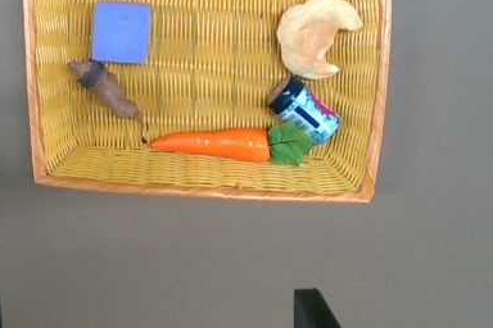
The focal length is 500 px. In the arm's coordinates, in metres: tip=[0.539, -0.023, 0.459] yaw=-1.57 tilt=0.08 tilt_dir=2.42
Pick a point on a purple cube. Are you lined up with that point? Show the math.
Purple cube: at (122, 32)
Going straight down, the gripper lands at: (188, 102)
Offset right in the picture ~ -0.069 m
Offset up in the picture ~ 0.085 m
Picture right, in the arm's axes = (cos(yaw), sin(yaw)) = (cos(-1.57), sin(-1.57)) = (0.001, -1.000)
Picture up, in the arm's axes = (-sin(yaw), cos(yaw)) = (1.000, 0.001)
Move = offset right * picture right + offset up * picture up = -0.069 * (0.001, -1.000) + 0.085 * (1.000, 0.001) = (0.085, 0.069) m
New position = tip + move = (0.539, -0.023) + (0.085, 0.069) = (0.624, 0.046) m
Distance to move = sqrt(0.085**2 + 0.069**2) = 0.109 m
Lined up (within 0.02 m)? 0.109 >= 0.02, so no
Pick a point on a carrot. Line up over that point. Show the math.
Carrot: at (212, 144)
Going straight down, the gripper lands at: (188, 102)
Offset right in the picture ~ 0.029 m
Offset up in the picture ~ -0.048 m
Picture right, in the arm's axes = (cos(yaw), sin(yaw)) = (cos(-1.57), sin(-1.57)) = (0.001, -1.000)
Picture up, in the arm's axes = (-sin(yaw), cos(yaw)) = (1.000, 0.001)
Move = offset right * picture right + offset up * picture up = 0.029 * (0.001, -1.000) + (-0.048) * (1.000, 0.001) = (-0.048, -0.029) m
New position = tip + move = (0.539, -0.023) + (-0.048, -0.029) = (0.491, -0.052) m
Distance to move = sqrt((-0.048)**2 + (-0.029)**2) = 0.056 m
Lined up before the move (within 0.02 m)? 0.056 >= 0.02, so no
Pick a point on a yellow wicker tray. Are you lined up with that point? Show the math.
Yellow wicker tray: at (45, 64)
Going straight down, the gripper lands at: (188, 102)
Offset right in the picture ~ -0.159 m
Offset up in the picture ~ 0.051 m
Picture right, in the arm's axes = (cos(yaw), sin(yaw)) = (cos(-1.57), sin(-1.57)) = (0.001, -1.000)
Picture up, in the arm's axes = (-sin(yaw), cos(yaw)) = (1.000, 0.001)
Move = offset right * picture right + offset up * picture up = -0.159 * (0.001, -1.000) + 0.051 * (1.000, 0.001) = (0.051, 0.159) m
New position = tip + move = (0.539, -0.023) + (0.051, 0.159) = (0.590, 0.136) m
Distance to move = sqrt(0.051**2 + 0.159**2) = 0.167 m
Lined up (within 0.02 m)? 0.167 >= 0.02, so no
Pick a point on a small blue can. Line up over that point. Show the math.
Small blue can: at (304, 112)
Going straight down, the gripper lands at: (188, 102)
Offset right in the picture ~ 0.134 m
Offset up in the picture ~ -0.005 m
Picture right, in the arm's axes = (cos(yaw), sin(yaw)) = (cos(-1.57), sin(-1.57)) = (0.001, -1.000)
Picture up, in the arm's axes = (-sin(yaw), cos(yaw)) = (1.000, 0.001)
Move = offset right * picture right + offset up * picture up = 0.134 * (0.001, -1.000) + (-0.005) * (1.000, 0.001) = (-0.005, -0.134) m
New position = tip + move = (0.539, -0.023) + (-0.005, -0.134) = (0.534, -0.157) m
Distance to move = sqrt((-0.005)**2 + (-0.134)**2) = 0.134 m
Lined up before the move (within 0.02 m)? 0.134 >= 0.02, so no
